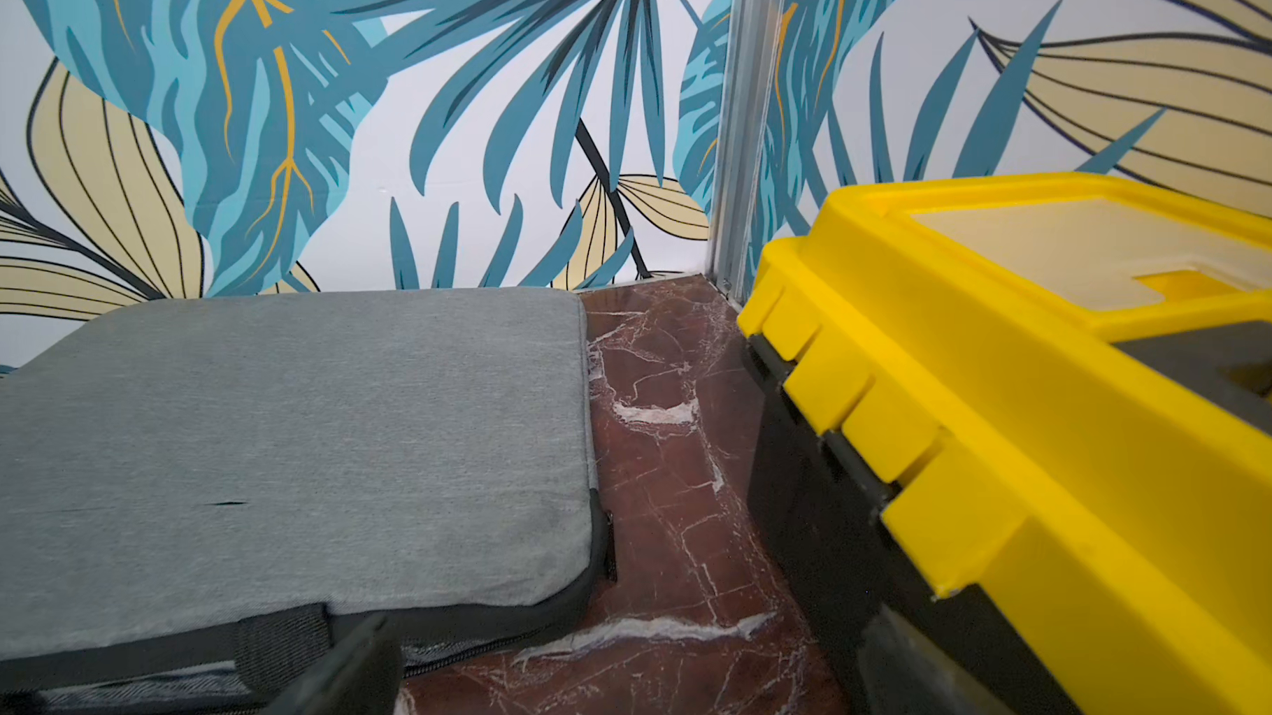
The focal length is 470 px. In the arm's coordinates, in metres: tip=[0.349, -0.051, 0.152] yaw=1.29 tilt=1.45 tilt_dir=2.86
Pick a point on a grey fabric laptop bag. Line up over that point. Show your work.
Grey fabric laptop bag: pixel (247, 472)
Spot straight below the gripper: below the image
Gap right in the image ≈ -0.215 m
Gap up in the image ≈ 0.136 m
Image right, in the arm's axes = (cos(yaw), sin(yaw)) = (cos(1.29), sin(1.29)) = (0.277, 0.961)
Image up, in the arm's axes = (-sin(yaw), cos(yaw)) = (-0.961, 0.277)
Move = gap right × image right + gap up × image up = -0.215 × (0.277, 0.961) + 0.136 × (-0.961, 0.277) = (-0.190, -0.169) m
New position = tip + move = (0.349, -0.051) + (-0.190, -0.169) = (0.159, -0.220) m
Length of the move = √((-0.190)² + (-0.169)²) = 0.254 m
Lined up before the move (within 0.02 m)? 0.254 ≥ 0.02, so no
